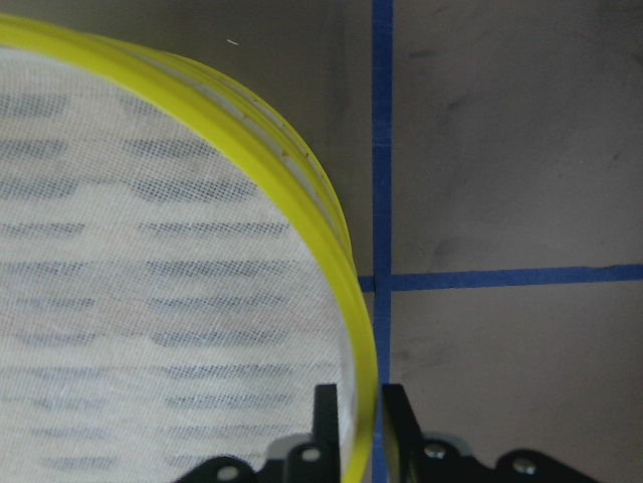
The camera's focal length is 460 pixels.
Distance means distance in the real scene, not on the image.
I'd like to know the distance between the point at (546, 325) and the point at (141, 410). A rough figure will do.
Somewhere around 22 cm.

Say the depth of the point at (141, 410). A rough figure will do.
Its depth is about 19 cm.

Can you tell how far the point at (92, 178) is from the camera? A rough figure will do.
Looks like 16 cm.

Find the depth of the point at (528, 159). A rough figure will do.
About 24 cm.

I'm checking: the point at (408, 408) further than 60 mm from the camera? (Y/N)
Y

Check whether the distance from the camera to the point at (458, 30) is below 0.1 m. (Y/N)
N

